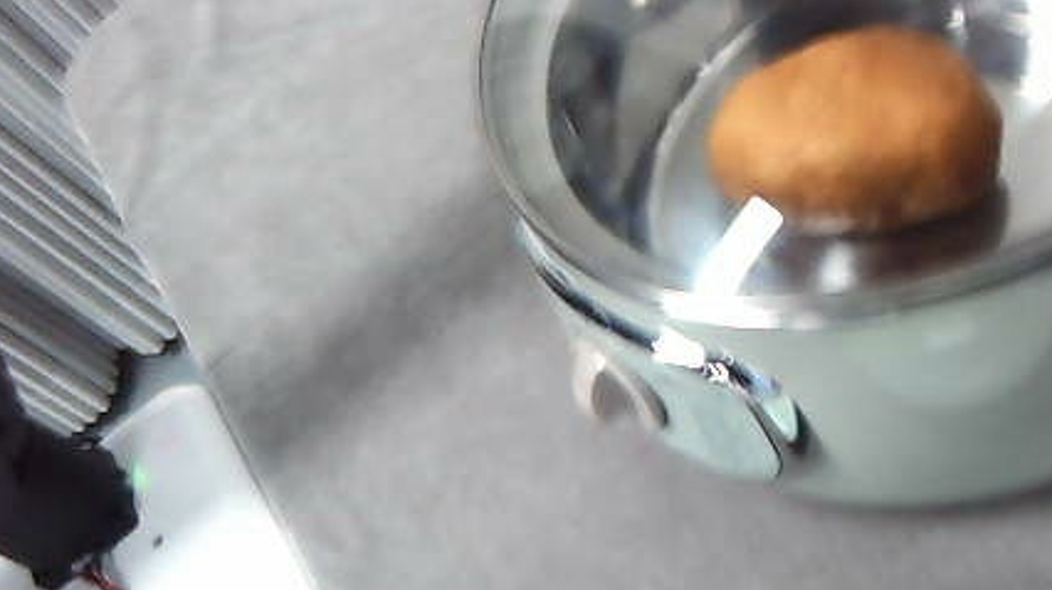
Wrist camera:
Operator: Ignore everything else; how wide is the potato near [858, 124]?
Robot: approximately 6.1 centimeters
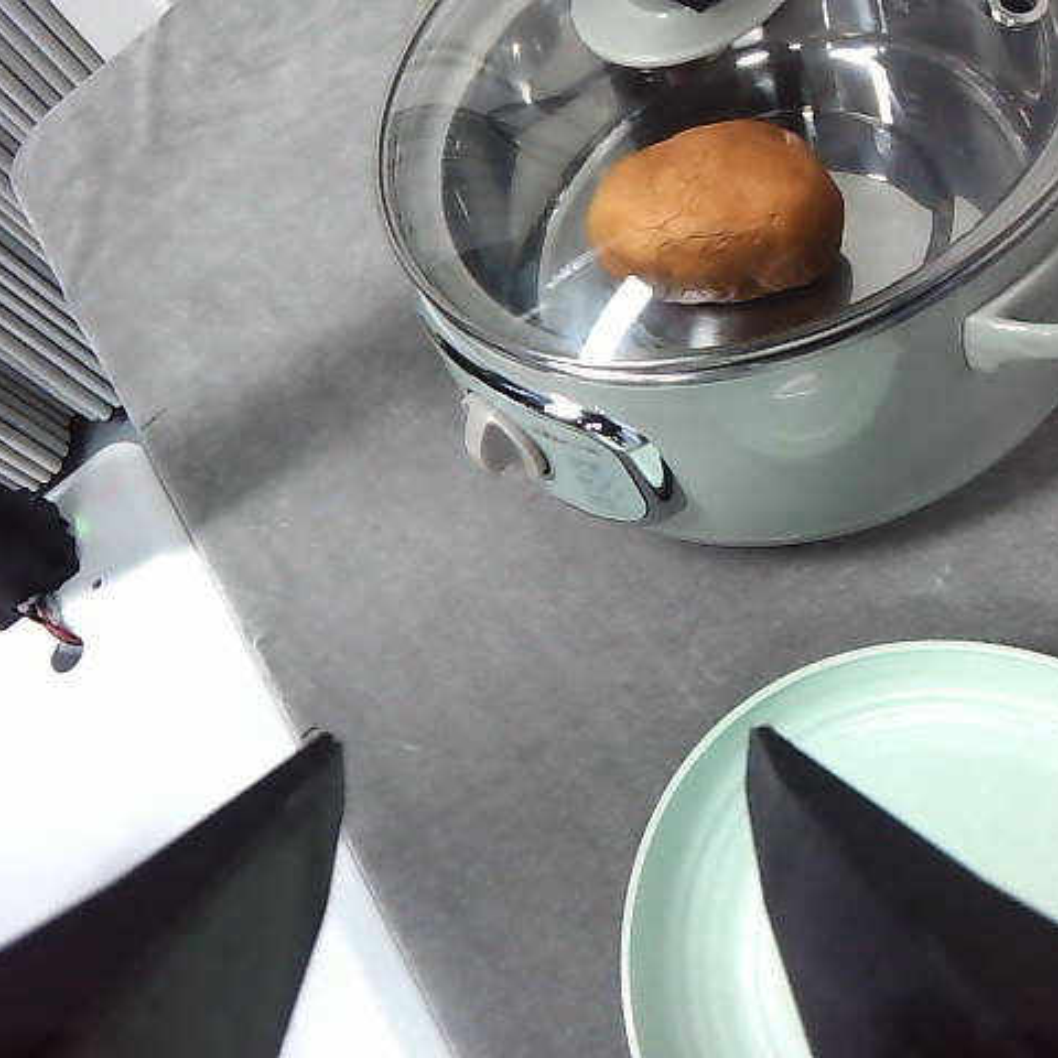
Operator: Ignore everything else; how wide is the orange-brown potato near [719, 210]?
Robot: approximately 6.1 centimeters
